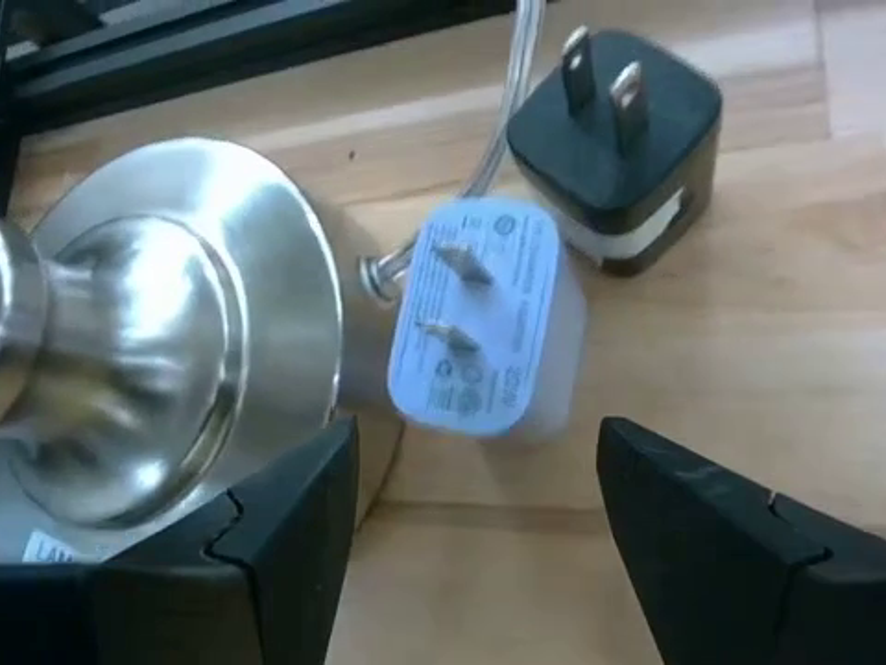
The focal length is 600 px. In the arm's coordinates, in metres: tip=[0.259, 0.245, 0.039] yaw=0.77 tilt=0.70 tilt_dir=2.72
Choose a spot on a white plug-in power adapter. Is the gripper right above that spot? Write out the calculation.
White plug-in power adapter: at (488, 340)
Spot straight below the gripper: (481, 442)
Offset right in the image ≈ 0.003 m
Offset up in the image ≈ 0.016 m
Image right, in the arm's axes = (cos(yaw), sin(yaw)) = (cos(0.77), sin(0.77)) = (0.718, 0.696)
Image up, in the arm's axes = (-sin(yaw), cos(yaw)) = (-0.696, 0.718)
Move = offset right × image right + offset up × image up = 0.003 × (0.718, 0.696) + 0.016 × (-0.696, 0.718) = (-0.009, 0.014) m
Goal = tip + move = (0.259, 0.245) + (-0.009, 0.014) = (0.250, 0.259) m
Length of the move = √((-0.009)² + 0.014²) = 0.017 m
Lined up (within 0.02 m)? 0.017 < 0.02, so yes
